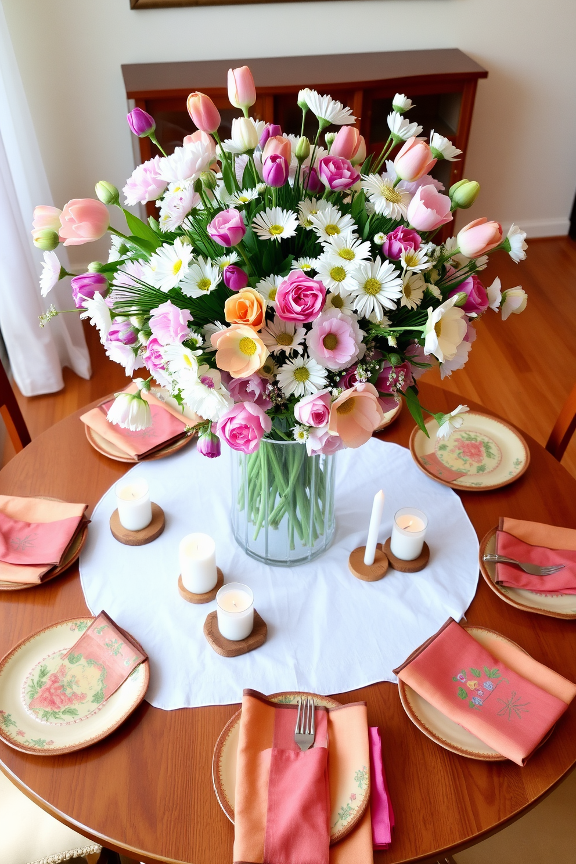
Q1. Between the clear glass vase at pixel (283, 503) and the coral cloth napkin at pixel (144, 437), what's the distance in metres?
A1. ~0.40m

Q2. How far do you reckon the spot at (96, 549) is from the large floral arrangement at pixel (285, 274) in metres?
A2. ~0.60m

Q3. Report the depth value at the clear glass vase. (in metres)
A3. ~1.63m

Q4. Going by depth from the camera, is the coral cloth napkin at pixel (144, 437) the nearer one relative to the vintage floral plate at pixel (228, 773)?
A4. no

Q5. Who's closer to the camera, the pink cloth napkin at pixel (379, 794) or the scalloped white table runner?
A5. the pink cloth napkin

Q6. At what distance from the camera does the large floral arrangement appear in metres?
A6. ~1.42m

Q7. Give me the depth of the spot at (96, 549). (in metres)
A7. ~1.72m

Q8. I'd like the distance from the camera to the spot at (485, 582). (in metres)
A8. ~1.68m

